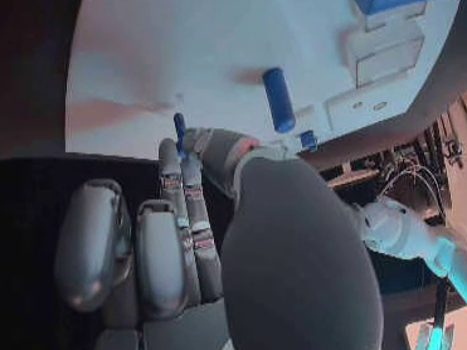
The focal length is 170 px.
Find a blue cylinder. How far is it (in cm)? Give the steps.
Position in the image: (277, 92)
Opposite edges: (271, 70), (286, 131)
Apparent size = √((286 - 271)² + (131 - 70)²) = 63 px
True size ≈ 4.2 cm
Distance = focal length · true size / apparent size = 170 · 4.2 / 63 = 11.3 cm
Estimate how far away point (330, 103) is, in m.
0.17
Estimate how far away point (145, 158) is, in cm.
22.9
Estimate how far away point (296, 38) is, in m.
0.09
